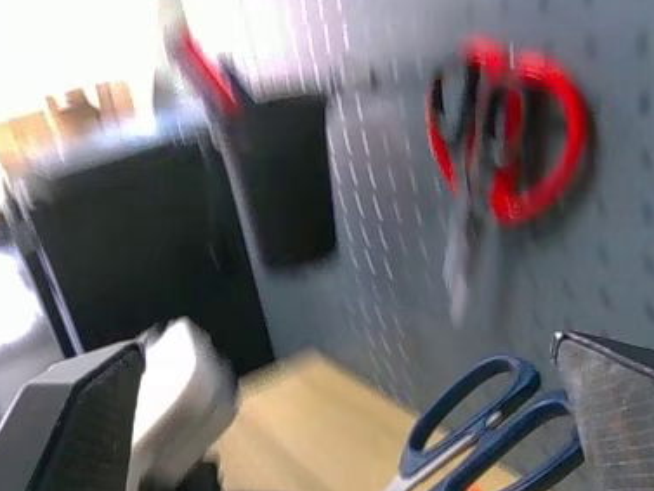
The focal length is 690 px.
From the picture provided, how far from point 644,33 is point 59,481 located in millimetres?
281

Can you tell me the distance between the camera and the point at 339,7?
43.4 cm

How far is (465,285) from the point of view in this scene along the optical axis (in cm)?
42.6

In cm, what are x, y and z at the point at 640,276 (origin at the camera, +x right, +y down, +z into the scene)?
(14.2, 1.5, 32.0)

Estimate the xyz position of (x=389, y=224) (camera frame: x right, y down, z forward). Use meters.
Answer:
(0.042, -0.013, 0.472)

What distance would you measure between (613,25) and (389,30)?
0.141 meters

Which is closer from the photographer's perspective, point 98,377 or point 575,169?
point 98,377

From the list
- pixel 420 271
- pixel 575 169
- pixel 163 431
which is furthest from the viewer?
pixel 420 271

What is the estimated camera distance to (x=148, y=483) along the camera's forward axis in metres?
0.237

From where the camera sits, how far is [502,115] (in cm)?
34.3

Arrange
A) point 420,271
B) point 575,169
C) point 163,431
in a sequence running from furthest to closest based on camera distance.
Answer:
point 420,271
point 575,169
point 163,431

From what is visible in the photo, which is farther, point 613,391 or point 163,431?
point 163,431

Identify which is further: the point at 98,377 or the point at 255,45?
the point at 255,45

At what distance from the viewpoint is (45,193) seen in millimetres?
830

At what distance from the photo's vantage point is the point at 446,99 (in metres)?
0.371

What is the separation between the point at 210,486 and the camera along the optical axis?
0.261m

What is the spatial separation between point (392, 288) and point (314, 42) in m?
0.179

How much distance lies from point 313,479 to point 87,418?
0.445 metres

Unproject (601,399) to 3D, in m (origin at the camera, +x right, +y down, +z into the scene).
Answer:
(0.038, 0.022, 0.096)

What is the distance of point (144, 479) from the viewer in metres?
0.236

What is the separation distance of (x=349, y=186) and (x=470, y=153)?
14.5 cm

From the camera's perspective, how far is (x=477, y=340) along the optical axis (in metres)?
0.438
